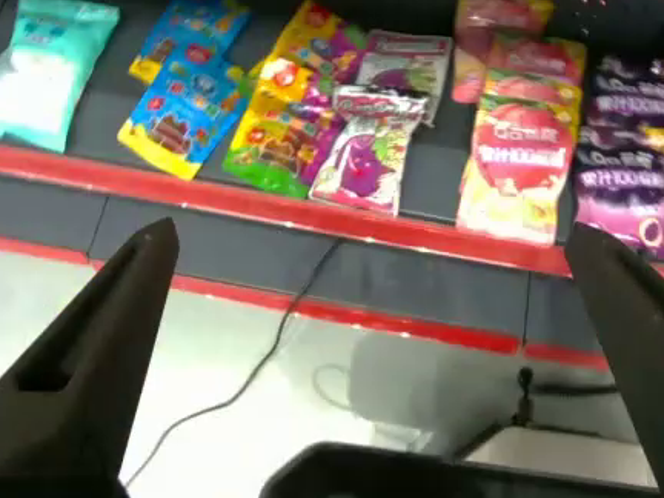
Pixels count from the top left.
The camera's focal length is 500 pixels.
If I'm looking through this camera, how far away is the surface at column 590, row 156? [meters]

Approx. 0.588 meters

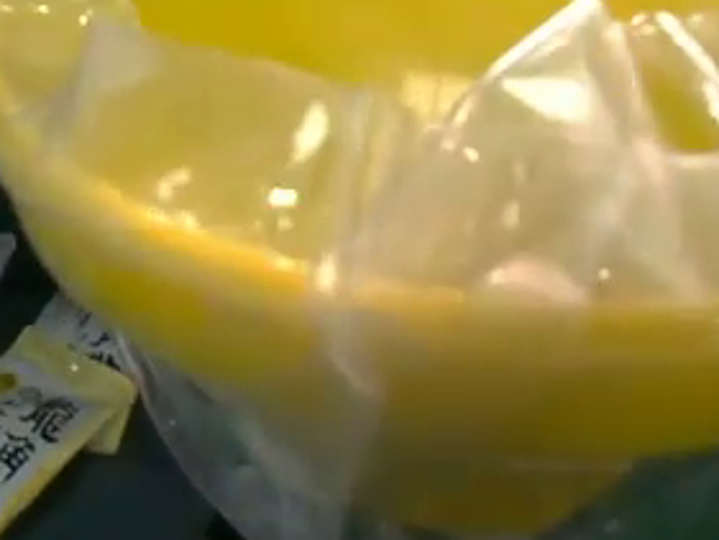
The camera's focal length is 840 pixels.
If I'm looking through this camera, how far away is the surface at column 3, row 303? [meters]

Approx. 0.794 meters

